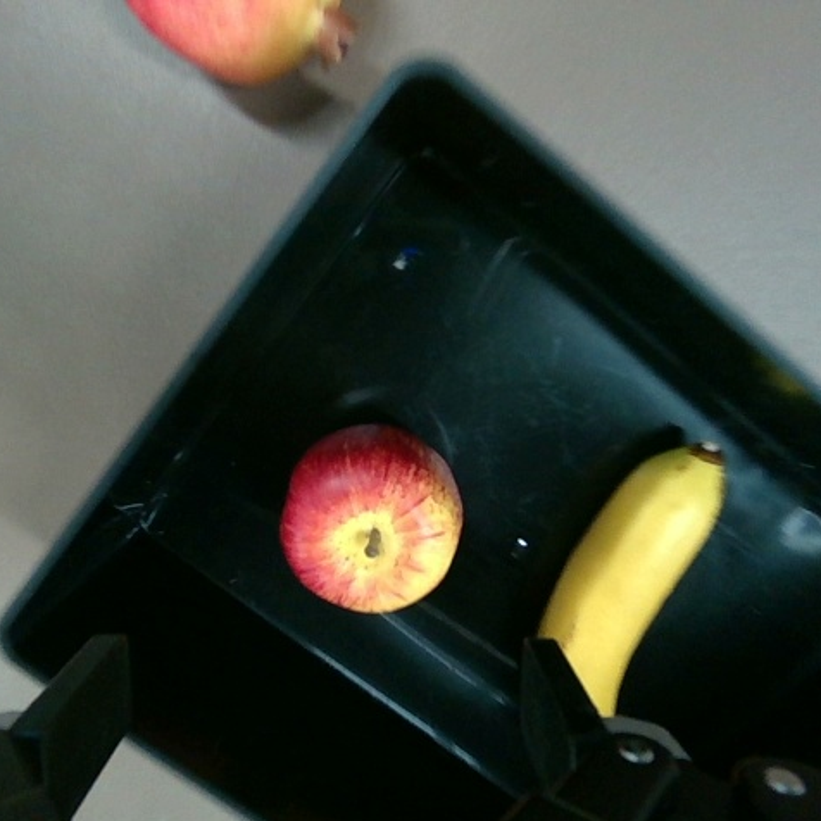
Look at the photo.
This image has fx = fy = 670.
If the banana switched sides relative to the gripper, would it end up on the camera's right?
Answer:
No
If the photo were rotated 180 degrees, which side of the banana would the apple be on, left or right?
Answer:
Right
